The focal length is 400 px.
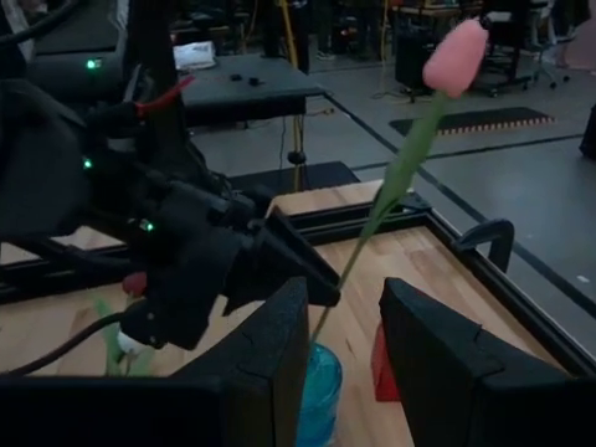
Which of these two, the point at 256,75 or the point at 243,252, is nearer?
the point at 243,252

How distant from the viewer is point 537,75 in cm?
429.4

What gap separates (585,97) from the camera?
151.99 inches

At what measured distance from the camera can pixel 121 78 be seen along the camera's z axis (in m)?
0.261

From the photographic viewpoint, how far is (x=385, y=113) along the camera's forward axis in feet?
12.571

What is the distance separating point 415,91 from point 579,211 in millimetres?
2656

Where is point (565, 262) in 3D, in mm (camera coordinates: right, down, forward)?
(1247, 182, 1820)

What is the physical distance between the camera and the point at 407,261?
22.70 inches

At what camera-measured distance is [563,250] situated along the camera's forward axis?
1.901 m

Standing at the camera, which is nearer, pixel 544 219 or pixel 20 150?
pixel 20 150

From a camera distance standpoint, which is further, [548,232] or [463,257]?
[548,232]

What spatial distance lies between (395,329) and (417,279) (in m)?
0.475

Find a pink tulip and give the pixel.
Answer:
[456,56]

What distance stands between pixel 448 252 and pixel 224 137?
3094 mm

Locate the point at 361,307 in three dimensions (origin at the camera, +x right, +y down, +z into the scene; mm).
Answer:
(81, 106, 505)

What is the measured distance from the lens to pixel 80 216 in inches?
8.12

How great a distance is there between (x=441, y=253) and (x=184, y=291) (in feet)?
1.514

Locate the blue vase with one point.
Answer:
(312, 380)

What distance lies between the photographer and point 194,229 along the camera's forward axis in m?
0.221
